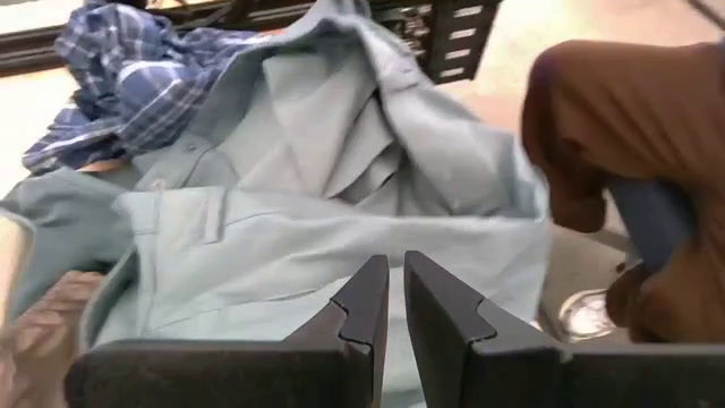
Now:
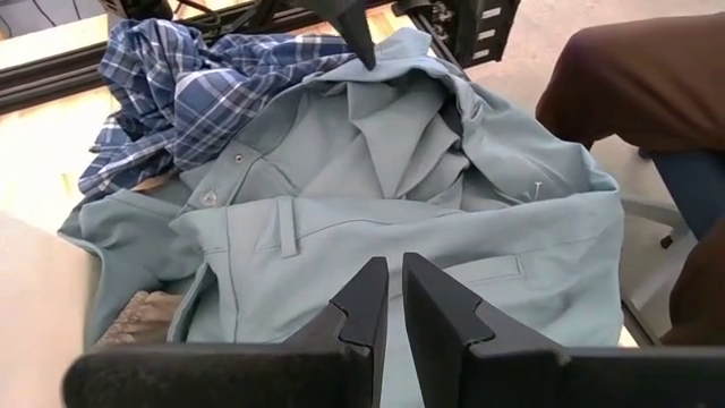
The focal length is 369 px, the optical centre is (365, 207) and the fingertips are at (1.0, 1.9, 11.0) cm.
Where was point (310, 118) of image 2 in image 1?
[258, 113]
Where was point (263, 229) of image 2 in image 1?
[192, 214]
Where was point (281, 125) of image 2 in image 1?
[231, 118]
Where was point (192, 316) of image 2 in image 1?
[117, 297]
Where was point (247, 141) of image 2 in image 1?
[199, 132]
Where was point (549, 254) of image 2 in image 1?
[469, 267]
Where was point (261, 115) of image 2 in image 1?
[205, 107]
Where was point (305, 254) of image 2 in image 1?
[226, 241]
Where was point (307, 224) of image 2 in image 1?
[234, 213]
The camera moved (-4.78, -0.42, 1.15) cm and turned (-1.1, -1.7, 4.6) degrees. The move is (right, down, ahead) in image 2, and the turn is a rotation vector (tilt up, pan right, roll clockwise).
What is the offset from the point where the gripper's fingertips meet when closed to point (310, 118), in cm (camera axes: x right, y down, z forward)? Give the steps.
Match in image 1: (258, 113)
Lens distortion: small
Without the rotation = (258, 113) rotated by (1.1, 1.7, -4.6) degrees = (262, 115)
Shift in x = 262 - 310 = -48 px
Pixels from centre = 262 - 365 = -103 px
Depth = (focal length * move right - pixels from centre * move ahead) / shift = (369 * (-4.78) - (-103) * 1.15) / (-48) = (-1763.82 - (-118.45)) / (-48) = -1645.37 / (-48) = 34.3 cm
Right of the camera = (x - centre x) * depth / focal length = (310 - 365) * 34.3 / 369 = -5.1 cm
Down from the camera = (y - centre y) * depth / focal length = (118 - 207) * 34.3 / 369 = -8.3 cm
Offset = (right, down, depth) - fingertips = (-5.1, -8.3, 34.3) - (1.0, 1.9, 11.0) = (-6.1, -10.2, 23.3) cm
Would the fingertips close on that exact spot? no
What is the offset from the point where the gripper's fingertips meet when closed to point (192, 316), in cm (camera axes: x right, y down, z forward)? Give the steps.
Match in image 1: (117, 297)
Lens distortion: small
Without the rotation = (117, 297) rotated by (1.1, 1.7, -4.6) degrees = (141, 307)
Shift in x = 141 - 192 = -51 px
Pixels from centre = 141 - 365 = -224 px
Depth = (focal length * move right - pixels from centre * move ahead) / shift = (369 * (-4.78) - (-224) * 1.15) / (-51) = (-1763.82 - (-257.6)) / (-51) = -1506.22 / (-51) = 29.5 cm
Right of the camera ≈ -14.0 cm
Down from the camera ≈ 8.8 cm
Offset = (right, down, depth) - fingertips = (-14.0, 8.8, 29.5) - (1.0, 1.9, 11.0) = (-15.0, 6.9, 18.5) cm
Would the fingertips close on that exact spot? no
